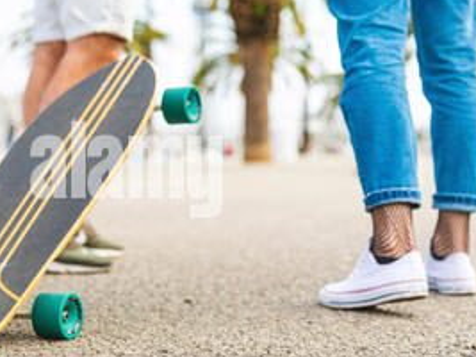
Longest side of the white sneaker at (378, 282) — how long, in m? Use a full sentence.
Measured end to end, the white sneaker at (378, 282) is approximately 0.24 meters.
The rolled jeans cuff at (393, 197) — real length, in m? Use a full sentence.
From one end to the other, the rolled jeans cuff at (393, 197) is roughly 0.13 meters.
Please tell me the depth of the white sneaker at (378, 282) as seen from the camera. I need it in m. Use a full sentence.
The depth of the white sneaker at (378, 282) is 2.53 meters.
